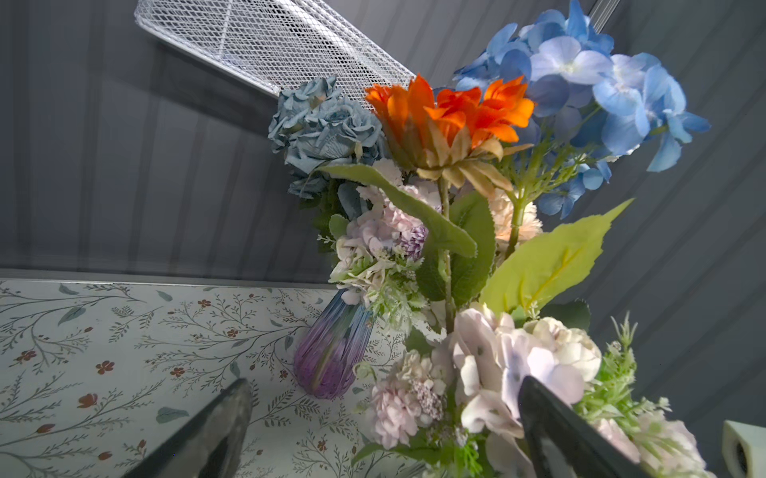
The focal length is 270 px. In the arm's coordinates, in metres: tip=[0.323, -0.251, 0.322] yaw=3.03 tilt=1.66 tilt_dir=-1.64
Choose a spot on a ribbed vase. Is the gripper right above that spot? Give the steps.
Ribbed vase: pixel (331, 351)
Going straight down, the gripper lands: below the image
Gap right in the image ≈ 0.023 m
Gap up in the image ≈ 0.241 m
Image right, in the arm's axes = (cos(yaw), sin(yaw)) = (cos(3.03), sin(3.03)) = (-0.994, 0.111)
Image up, in the arm's axes = (-sin(yaw), cos(yaw)) = (-0.111, -0.994)
Move = gap right * image right + gap up * image up = 0.023 * (-0.994, 0.111) + 0.241 * (-0.111, -0.994) = (-0.050, -0.237) m
Goal = tip + move = (0.323, -0.251) + (-0.050, -0.237) = (0.273, -0.488) m
Distance to move = sqrt((-0.050)^2 + (-0.237)^2) = 0.242 m
Lined up (within 0.02 m)? 0.242 >= 0.02, so no
